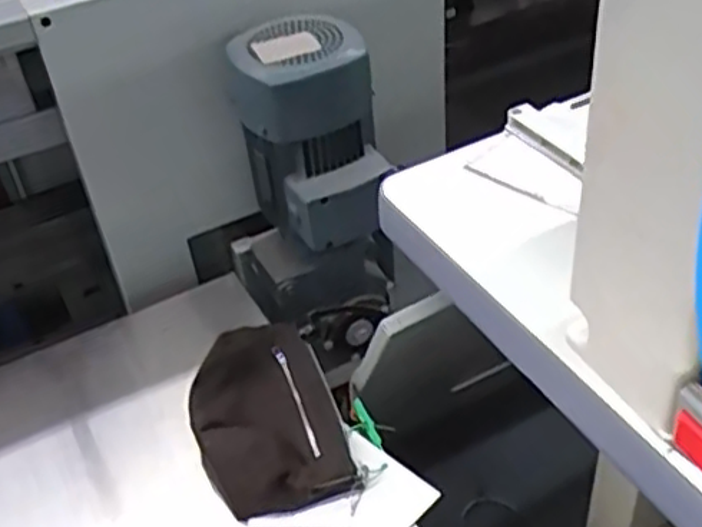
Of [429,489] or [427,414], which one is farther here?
[427,414]

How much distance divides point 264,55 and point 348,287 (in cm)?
33.8

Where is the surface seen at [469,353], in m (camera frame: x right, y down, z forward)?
(0.163, 0.124, 1.131)

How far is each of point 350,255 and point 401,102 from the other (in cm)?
28.6

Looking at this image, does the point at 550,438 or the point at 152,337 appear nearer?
the point at 152,337

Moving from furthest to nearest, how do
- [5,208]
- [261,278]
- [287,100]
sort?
1. [5,208]
2. [261,278]
3. [287,100]

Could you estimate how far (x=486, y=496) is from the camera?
1.32 meters

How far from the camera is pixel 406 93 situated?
1.18 meters

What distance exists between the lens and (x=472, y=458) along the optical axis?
4.433 feet

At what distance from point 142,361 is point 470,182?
448 millimetres

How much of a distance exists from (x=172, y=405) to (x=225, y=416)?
11.0 cm

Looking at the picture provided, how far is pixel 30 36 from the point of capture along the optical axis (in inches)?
34.41

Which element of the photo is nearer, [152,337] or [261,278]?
[152,337]

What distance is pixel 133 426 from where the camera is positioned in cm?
90.4

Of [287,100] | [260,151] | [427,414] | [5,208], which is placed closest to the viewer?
[287,100]

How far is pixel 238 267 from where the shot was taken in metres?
1.14

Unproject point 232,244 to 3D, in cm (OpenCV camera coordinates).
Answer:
(-16.3, -2.7, 112.5)

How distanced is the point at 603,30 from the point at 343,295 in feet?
3.09

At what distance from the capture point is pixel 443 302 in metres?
0.77

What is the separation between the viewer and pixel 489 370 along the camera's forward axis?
124.0cm

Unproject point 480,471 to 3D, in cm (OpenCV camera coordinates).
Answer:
(21.1, 33.9, 133.6)

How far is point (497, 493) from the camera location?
1.32 meters
